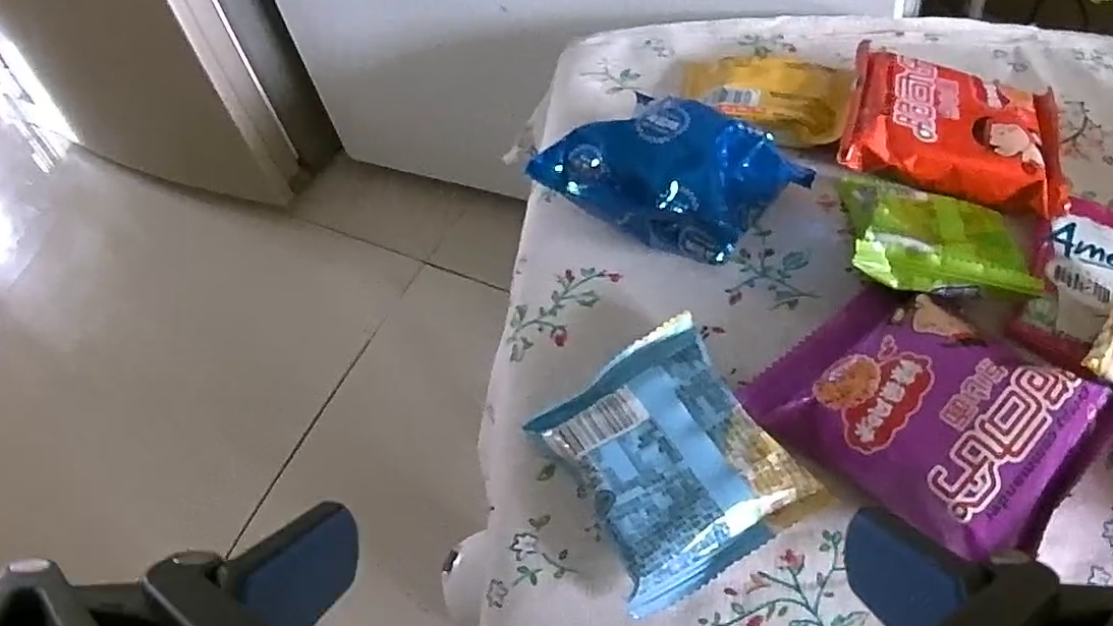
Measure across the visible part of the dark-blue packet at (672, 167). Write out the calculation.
True size ≈ 5.5 cm
Edges: (634, 235), (707, 106)
Apparent size = √((707 − 634)² + (235 − 106)²) = 148 px
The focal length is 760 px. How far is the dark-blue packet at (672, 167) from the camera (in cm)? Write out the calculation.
Depth = focal length × true size / apparent size = 760 × 5.5 / 148 = 28.2 cm
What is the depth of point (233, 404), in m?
0.64
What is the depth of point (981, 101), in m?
0.30
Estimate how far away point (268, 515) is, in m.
0.57
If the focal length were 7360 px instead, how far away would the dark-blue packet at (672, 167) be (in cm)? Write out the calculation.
Depth = focal length × true size / apparent size = 7360 × 5.5 / 148 = 273.5 cm
